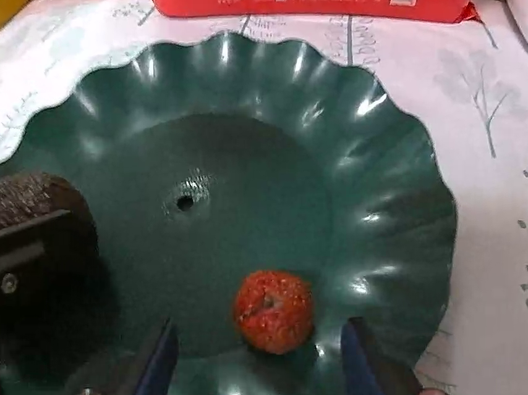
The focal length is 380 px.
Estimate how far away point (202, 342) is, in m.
0.150
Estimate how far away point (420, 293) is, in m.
0.135
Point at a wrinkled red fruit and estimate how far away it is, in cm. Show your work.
Pixel: (272, 307)
Edge pixels: (233, 303), (313, 319)
Apparent span = sqrt((313 - 233)^2 + (319 - 303)^2) = 82 px
Actual span: about 2.9 cm
Distance = focal length * actual span / apparent span = 380 * 2.9 / 82 = 13.4 cm
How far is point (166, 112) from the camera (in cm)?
21.6
